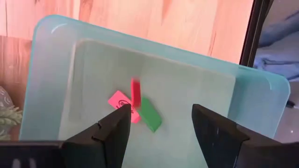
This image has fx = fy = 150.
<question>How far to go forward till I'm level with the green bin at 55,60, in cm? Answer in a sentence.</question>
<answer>Moving straight along its axis, the tool tip reaches the level of the green bin at 55,60 after 8.3 centimeters.</answer>
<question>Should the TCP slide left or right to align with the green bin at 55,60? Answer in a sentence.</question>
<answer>For alignment with the green bin at 55,60, the direction of travel is left.</answer>
